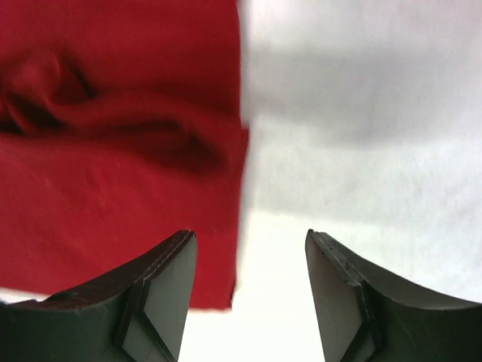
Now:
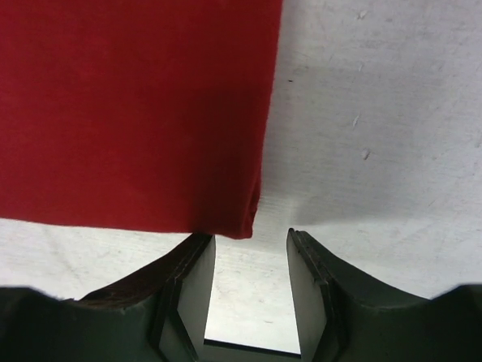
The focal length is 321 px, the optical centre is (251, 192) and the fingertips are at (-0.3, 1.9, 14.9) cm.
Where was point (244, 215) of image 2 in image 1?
[225, 296]
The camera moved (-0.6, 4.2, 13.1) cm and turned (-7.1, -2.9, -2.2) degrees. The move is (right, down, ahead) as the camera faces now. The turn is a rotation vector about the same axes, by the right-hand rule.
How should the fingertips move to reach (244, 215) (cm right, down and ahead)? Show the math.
Same point in image 1: (225, 296)
Lens distortion: small
With the camera's turn undone = (225, 296) rotated by (7.1, 2.9, 2.2) degrees = (239, 253)
Parallax in y = 253 - 215 = 38 px
Pixels from centre = 253 - 192 = 61 px
Depth = (focal length * move down - pixels from centre * move ahead) / parallax = (321 * 4.2 - 61 * 13.1) / 38 = (1348.2 - 799.1) / 38 = 549.1 / 38 = 14.5 cm
Right of the camera = (x - centre x) * depth / focal length = (244 - 251) * 14.5 / 321 = -0.3 cm
Down from the camera = (y - centre y) * depth / focal length = (215 - 192) * 14.5 / 321 = 1.0 cm
From the fingertips = (right, down, depth) - fingertips = (-0.3, 1.0, 14.5) - (-0.3, 1.9, 14.9) = (0.0, -0.9, -0.4) cm
Would the fingertips close on that exact spot? yes
